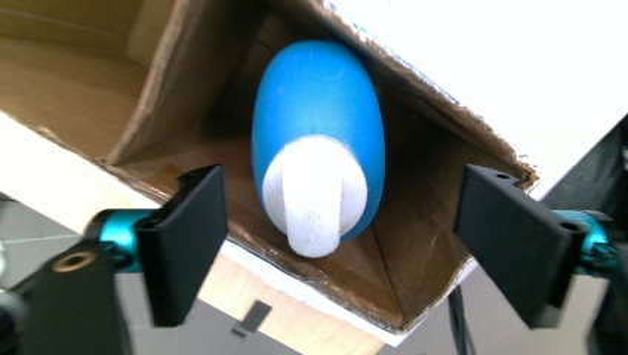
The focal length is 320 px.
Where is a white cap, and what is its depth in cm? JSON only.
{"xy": [314, 191], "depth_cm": 9.1}
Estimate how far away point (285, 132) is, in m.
0.109
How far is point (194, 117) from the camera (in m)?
0.200
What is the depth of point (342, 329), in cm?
37.5
